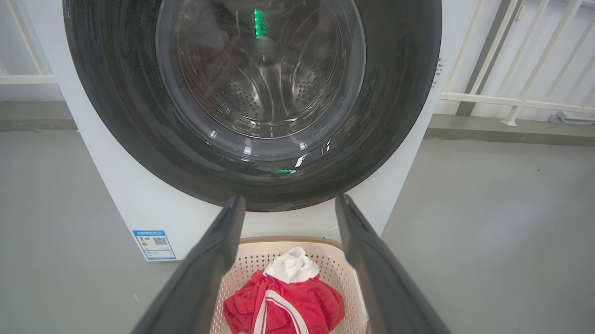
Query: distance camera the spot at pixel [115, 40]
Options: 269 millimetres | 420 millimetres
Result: 269 millimetres
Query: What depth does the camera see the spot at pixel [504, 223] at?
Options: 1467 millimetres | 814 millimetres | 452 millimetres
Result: 814 millimetres
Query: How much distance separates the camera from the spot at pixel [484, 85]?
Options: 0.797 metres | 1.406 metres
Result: 1.406 metres
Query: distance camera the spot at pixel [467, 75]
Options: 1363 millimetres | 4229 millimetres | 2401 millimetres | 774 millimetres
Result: 1363 millimetres
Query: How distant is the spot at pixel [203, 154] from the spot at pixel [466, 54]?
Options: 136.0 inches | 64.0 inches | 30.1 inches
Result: 64.0 inches
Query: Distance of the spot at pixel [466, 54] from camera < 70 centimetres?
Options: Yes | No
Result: No
